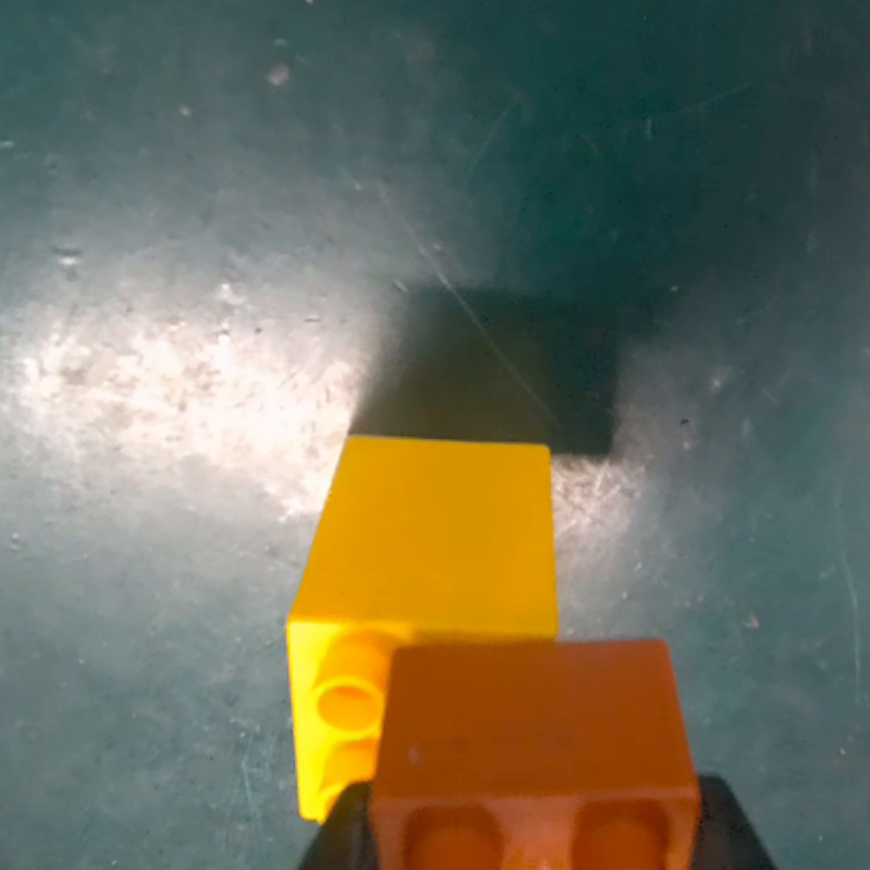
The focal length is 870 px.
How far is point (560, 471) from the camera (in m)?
0.138
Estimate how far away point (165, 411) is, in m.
0.134
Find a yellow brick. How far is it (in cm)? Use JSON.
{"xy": [435, 520], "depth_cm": 11.4}
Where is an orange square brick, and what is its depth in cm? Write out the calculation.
Pixel: (538, 777)
Endpoints: (379, 850), (692, 843)
Apparent size = √((692 − 379)² + (850 − 843)²) = 313 px
Physical size ≈ 3.0 cm
Distance = focal length × physical size ÷ apparent size = 870 × 3.0 ÷ 313 = 8.3 cm
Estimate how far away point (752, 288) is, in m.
0.126
